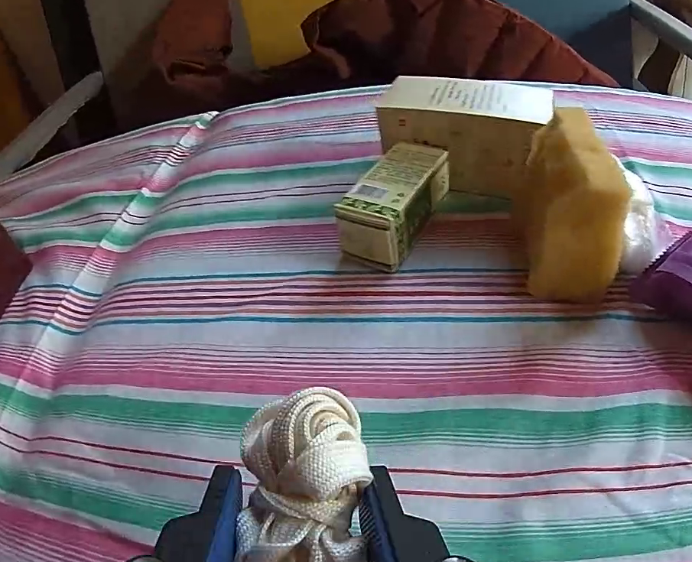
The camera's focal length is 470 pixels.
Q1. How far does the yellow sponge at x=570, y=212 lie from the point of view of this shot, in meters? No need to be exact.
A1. 0.17 meters

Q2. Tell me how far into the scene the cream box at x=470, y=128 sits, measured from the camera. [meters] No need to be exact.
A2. 0.23 meters

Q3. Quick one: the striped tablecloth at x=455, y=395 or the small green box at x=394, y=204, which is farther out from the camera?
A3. the small green box

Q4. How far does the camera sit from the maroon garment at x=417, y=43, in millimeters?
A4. 498 millimeters

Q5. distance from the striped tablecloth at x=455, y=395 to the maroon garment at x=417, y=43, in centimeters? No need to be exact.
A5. 46 centimeters

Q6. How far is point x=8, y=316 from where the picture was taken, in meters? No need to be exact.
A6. 0.26 meters

